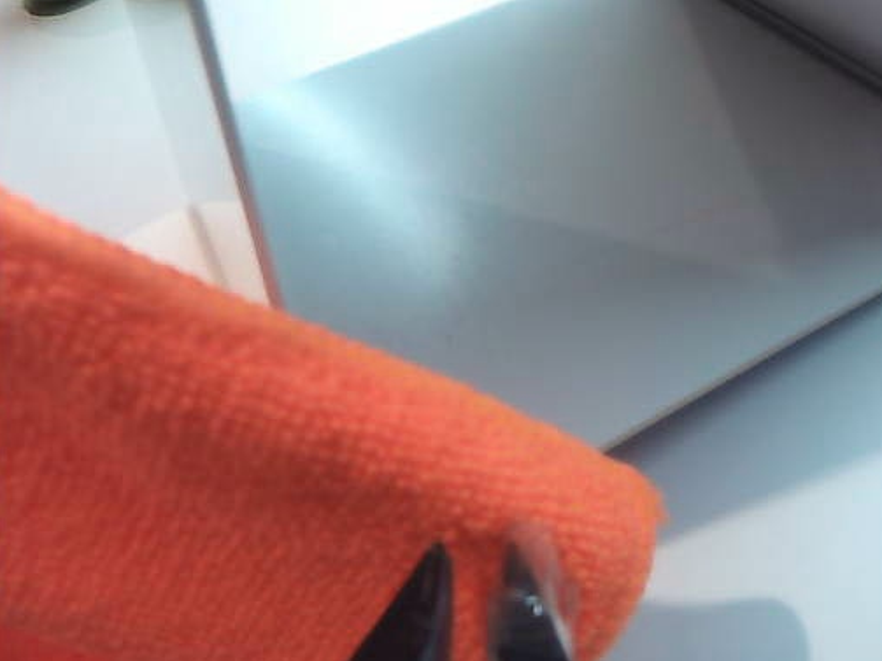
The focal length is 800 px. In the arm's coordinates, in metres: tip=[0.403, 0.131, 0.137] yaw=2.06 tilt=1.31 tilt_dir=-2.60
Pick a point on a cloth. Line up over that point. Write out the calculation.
Cloth: pixel (221, 479)
Going straight down, the gripper lands at: (485, 569)
Gap right in the image ≈ -0.030 m
Gap up in the image ≈ 0.006 m
Image right, in the arm's axes = (cos(yaw), sin(yaw)) = (cos(2.06), sin(2.06)) = (-0.470, 0.883)
Image up, in the arm's axes = (-sin(yaw), cos(yaw)) = (-0.883, -0.470)
Move = gap right × image right + gap up × image up = -0.030 × (-0.470, 0.883) + 0.006 × (-0.883, -0.470) = (0.009, -0.029) m
Goal = tip + move = (0.403, 0.131) + (0.009, -0.029) = (0.412, 0.102) m
Length of the move = √(0.009² + (-0.029)²) = 0.030 m
Lined up already (within 0.02 m)? 0.030 ≥ 0.02, so no
